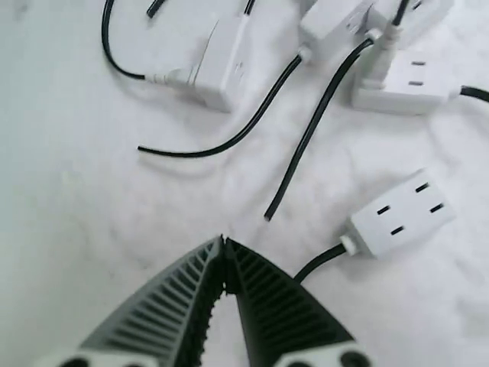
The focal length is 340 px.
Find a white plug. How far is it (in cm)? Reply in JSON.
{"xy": [212, 80], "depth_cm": 19.7}
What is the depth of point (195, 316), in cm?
8.8
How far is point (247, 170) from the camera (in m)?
0.21
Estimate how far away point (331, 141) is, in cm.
20.7
